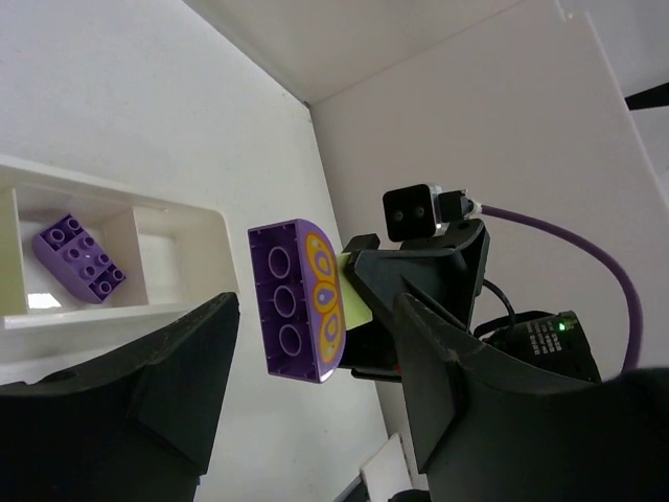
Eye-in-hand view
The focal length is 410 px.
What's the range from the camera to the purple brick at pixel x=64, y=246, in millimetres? 281 mm
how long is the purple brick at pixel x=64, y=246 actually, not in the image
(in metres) 0.061 m
